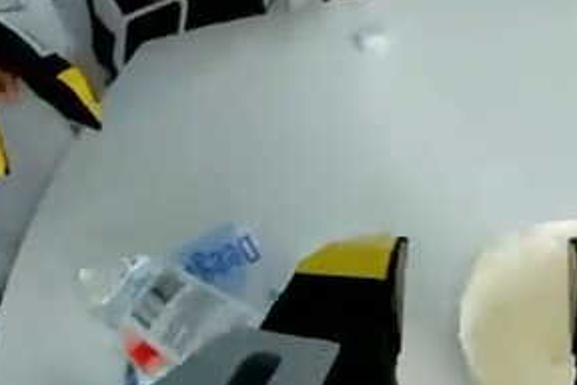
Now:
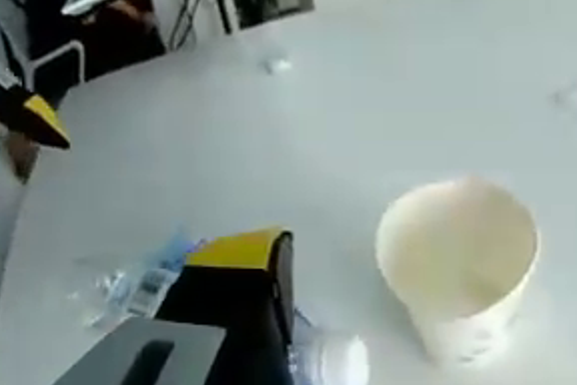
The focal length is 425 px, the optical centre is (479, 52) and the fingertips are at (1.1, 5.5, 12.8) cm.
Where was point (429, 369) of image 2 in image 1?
out of view
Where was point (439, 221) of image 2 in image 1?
[544, 255]
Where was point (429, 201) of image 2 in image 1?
[536, 236]
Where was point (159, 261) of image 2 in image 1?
[191, 254]
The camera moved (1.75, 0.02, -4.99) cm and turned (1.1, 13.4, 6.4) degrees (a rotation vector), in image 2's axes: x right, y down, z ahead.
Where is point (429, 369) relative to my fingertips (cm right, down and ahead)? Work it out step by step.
Match in image 1: out of view, so can't triangulate
Depth by eye ≈ 16.8 cm
Right of the camera ≈ -2.5 cm
Down from the camera ≈ 15.9 cm
Offset = (right, down, depth) − fingertips = (-2.5, 15.9, 16.8) − (1.1, 5.5, 12.8) = (-3.6, 10.4, 4.0) cm
Would closing now pinch that exact spot? no
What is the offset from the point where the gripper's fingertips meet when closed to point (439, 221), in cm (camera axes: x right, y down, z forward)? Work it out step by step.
Match in image 1: (544, 255)
Lens distortion: too large to triangulate
Depth by eye ≈ 18.1 cm
Right of the camera ≈ -1.8 cm
Down from the camera ≈ 7.6 cm
Offset = (right, down, depth) − fingertips = (-1.8, 7.6, 18.1) − (1.1, 5.5, 12.8) = (-2.9, 2.1, 5.3) cm
Would closing now pinch that exact spot? no
